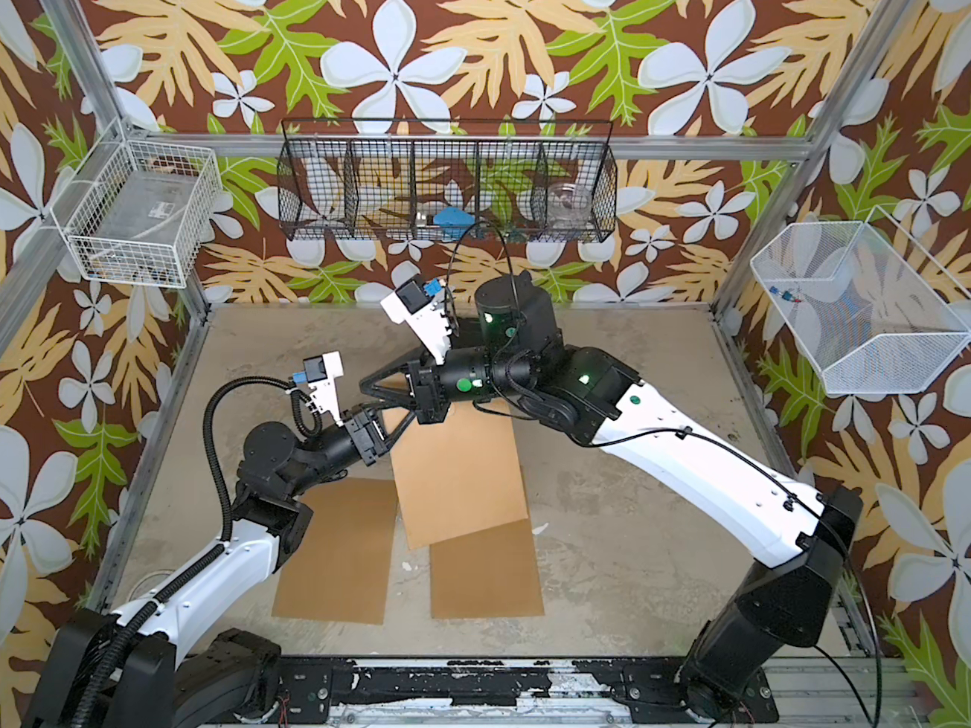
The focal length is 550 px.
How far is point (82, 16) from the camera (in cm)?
80.6
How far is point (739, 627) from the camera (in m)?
0.545
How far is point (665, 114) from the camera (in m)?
0.922
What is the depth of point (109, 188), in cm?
87.8
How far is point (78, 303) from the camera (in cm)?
84.9
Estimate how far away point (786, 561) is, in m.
0.440
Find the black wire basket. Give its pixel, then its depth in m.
(376, 181), 1.018 m
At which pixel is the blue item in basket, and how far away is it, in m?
(457, 223), 0.955 m
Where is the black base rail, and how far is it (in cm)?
(332, 691), 76.1 cm
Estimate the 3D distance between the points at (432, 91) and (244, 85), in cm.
30.6
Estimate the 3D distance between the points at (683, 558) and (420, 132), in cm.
84.0
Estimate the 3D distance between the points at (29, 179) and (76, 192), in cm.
7.5
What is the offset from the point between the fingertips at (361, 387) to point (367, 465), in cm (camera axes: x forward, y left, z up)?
2.6, -0.5, -9.3
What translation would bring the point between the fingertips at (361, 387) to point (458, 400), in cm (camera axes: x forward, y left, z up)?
-4.8, -10.9, -1.1
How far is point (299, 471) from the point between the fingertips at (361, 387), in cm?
12.0
